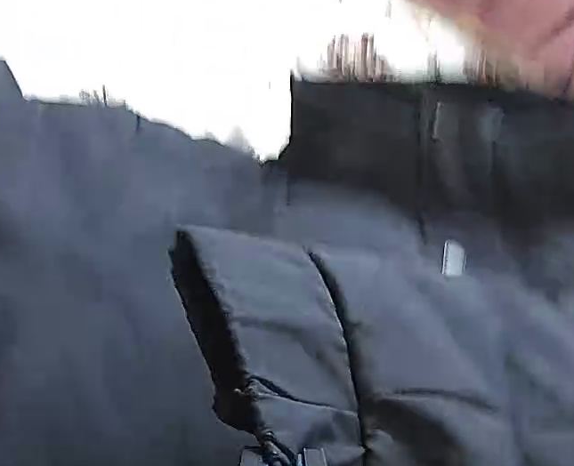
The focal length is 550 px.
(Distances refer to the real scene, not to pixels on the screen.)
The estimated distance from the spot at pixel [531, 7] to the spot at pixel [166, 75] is ninety centimetres.
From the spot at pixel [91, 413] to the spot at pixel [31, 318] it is four centimetres.
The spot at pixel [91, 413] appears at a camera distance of seventeen centimetres.
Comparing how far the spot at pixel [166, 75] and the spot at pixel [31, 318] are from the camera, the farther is the spot at pixel [166, 75].
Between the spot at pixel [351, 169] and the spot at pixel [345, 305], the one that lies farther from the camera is the spot at pixel [351, 169].
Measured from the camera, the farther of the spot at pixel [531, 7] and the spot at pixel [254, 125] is the spot at pixel [531, 7].
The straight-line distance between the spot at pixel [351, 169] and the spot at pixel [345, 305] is twenty centimetres.
